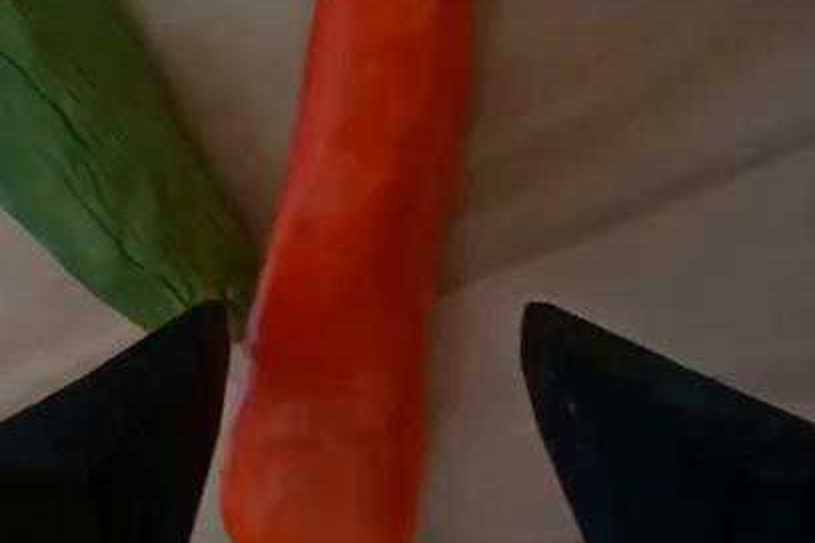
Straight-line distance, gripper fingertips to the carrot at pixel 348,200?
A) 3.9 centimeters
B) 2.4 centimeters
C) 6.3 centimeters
B

